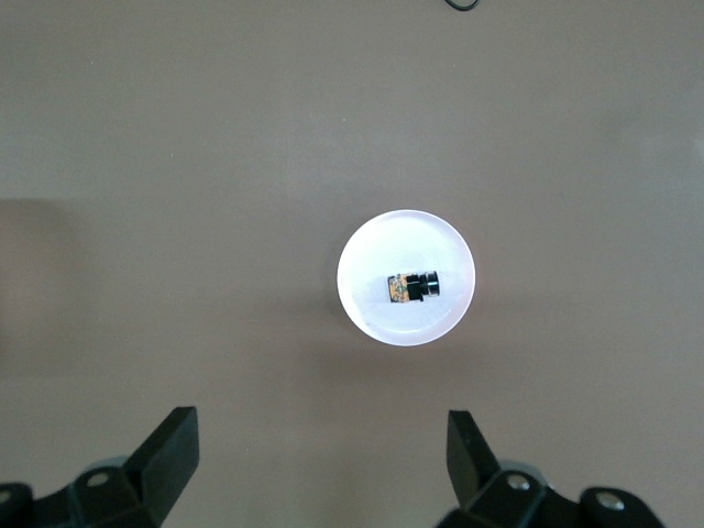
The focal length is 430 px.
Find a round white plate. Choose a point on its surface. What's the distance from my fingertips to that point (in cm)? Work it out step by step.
Where the fingertips would meet: pixel (326, 420), depth: about 16.4 cm
Round white plate: pixel (399, 241), depth: about 57.9 cm
Forward = object depth - fingertip depth = 57.9 - 16.4 = 41.5 cm
Right of the fingertips: about 7.2 cm
Down from the fingertips: about -9.3 cm
Distance = sqrt(forward^2 + right^2 + down^2) = sqrt(41.5^2 + 7.2^2 + (-9.3)^2) = 43.1 cm
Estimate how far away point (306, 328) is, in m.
0.60
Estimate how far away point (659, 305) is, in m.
0.58
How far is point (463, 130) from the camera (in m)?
0.57
